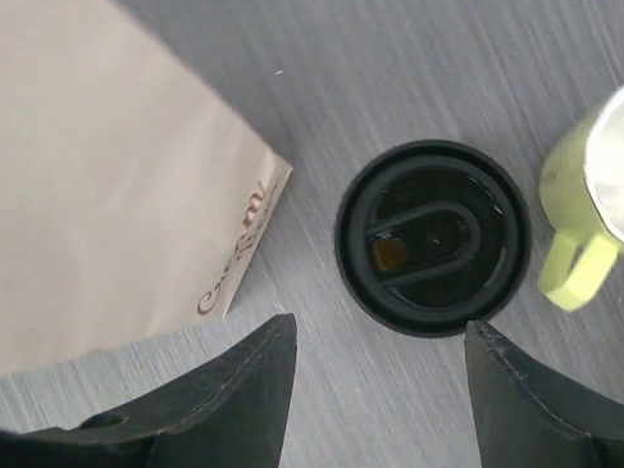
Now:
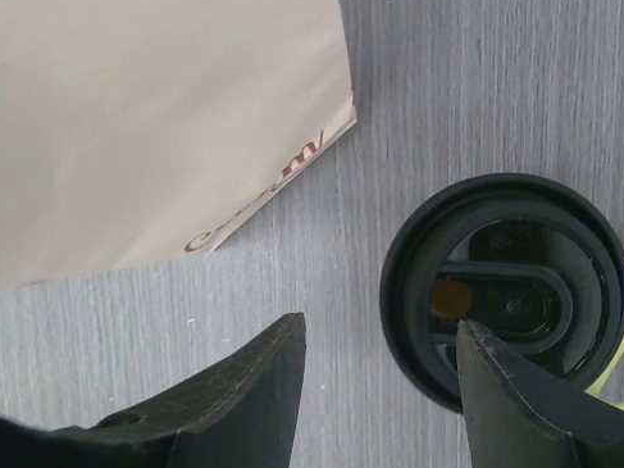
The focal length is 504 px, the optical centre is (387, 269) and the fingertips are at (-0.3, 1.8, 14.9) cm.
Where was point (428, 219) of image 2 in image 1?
[348, 206]
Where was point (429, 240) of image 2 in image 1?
[352, 218]
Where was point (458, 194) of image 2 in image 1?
[363, 178]
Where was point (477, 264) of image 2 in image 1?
[392, 219]
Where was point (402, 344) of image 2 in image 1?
[368, 302]
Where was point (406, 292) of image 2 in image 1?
[352, 262]
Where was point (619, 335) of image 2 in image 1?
[525, 229]
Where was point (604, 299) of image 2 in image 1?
[497, 206]
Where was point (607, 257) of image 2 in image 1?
[487, 176]
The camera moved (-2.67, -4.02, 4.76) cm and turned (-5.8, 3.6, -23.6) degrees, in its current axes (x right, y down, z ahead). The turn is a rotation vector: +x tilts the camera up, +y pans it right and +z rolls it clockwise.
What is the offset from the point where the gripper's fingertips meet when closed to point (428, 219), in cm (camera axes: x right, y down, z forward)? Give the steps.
Match in image 1: (348, 206)
Lens distortion: small
Corrected for the turn = (348, 206) rotated by (5.8, -3.6, 23.6) degrees = (356, 137)
Parallax in y = 137 - 219 = -82 px
Pixels from centre = 137 - 269 = -132 px
Depth = (focal length * move down - pixels from centre * move ahead) / parallax = (504 * (-4.02) - (-132) * 4.76) / (-82) = (-2026.08 - (-628.32)) / (-82) = -1397.76 / (-82) = 17.0 cm
Right of the camera = (x - centre x) * depth / focal length = (428 - 387) * 17.0 / 504 = 1.4 cm
Down from the camera = (y - centre y) * depth / focal length = (219 - 269) * 17.0 / 504 = -1.7 cm
Offset = (right, down, depth) - fingertips = (1.4, -1.7, 17.0) - (-0.3, 1.8, 14.9) = (1.7, -3.5, 2.1) cm
Would closing now pinch that exact spot? no
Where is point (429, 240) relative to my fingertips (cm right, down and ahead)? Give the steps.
Match in image 1: (352, 218)
Lens distortion: small
Corrected for the turn = (352, 218) rotated by (5.8, -3.6, 23.6) degrees = (354, 150)
Parallax in y = 150 - 240 = -90 px
Pixels from centre = 150 - 269 = -119 px
Depth = (focal length * move down - pixels from centre * move ahead) / parallax = (504 * (-4.02) - (-119) * 4.76) / (-90) = (-2026.08 - (-566.44)) / (-90) = -1459.64 / (-90) = 16.2 cm
Right of the camera = (x - centre x) * depth / focal length = (429 - 387) * 16.2 / 504 = 1.3 cm
Down from the camera = (y - centre y) * depth / focal length = (240 - 269) * 16.2 / 504 = -0.9 cm
Offset = (right, down, depth) - fingertips = (1.3, -0.9, 16.2) - (-0.3, 1.8, 14.9) = (1.6, -2.7, 1.3) cm
Would closing now pinch that exact spot? no
